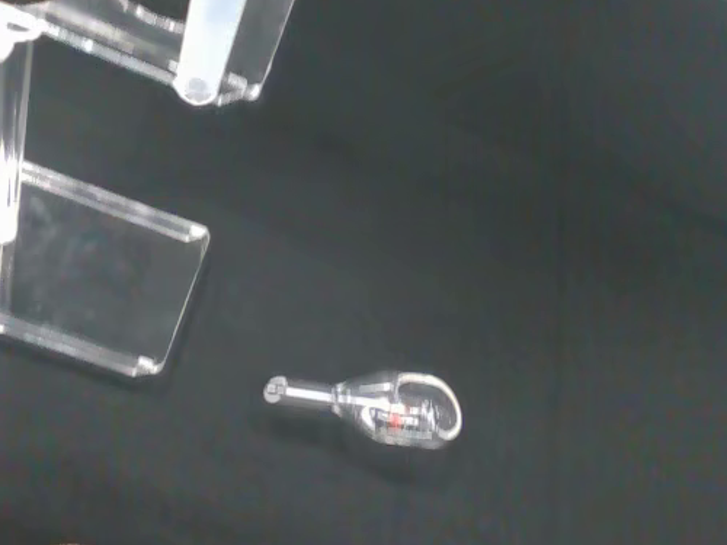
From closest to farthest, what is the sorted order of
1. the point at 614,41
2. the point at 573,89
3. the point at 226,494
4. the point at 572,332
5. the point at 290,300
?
the point at 226,494 → the point at 290,300 → the point at 572,332 → the point at 573,89 → the point at 614,41

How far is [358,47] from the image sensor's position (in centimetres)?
65.2

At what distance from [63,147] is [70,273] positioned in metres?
0.087

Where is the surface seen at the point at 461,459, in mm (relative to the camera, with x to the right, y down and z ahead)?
(53, 101, 480)

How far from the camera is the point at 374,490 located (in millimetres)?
451

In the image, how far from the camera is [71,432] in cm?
41.1

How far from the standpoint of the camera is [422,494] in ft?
1.506

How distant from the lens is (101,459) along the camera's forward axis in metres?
0.408

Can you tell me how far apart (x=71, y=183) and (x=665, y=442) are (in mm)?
377

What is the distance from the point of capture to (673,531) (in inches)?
19.88

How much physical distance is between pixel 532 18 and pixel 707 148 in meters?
0.180

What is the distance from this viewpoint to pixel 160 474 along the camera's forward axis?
1.362 feet

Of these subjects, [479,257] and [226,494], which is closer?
[226,494]

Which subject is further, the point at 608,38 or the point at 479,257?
the point at 608,38

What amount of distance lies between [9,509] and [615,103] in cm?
55.1

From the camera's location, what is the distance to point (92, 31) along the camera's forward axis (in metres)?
0.307

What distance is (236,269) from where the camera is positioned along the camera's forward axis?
49.8 cm

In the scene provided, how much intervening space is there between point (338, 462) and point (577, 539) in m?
0.138

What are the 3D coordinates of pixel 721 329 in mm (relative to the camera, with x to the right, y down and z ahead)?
(244, 39, 617)

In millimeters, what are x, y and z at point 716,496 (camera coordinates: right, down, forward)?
(207, 132, 531)

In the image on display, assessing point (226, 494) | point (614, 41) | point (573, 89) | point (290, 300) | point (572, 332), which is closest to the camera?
point (226, 494)

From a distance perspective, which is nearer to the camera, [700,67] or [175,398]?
[175,398]

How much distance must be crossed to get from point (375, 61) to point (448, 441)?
0.299m
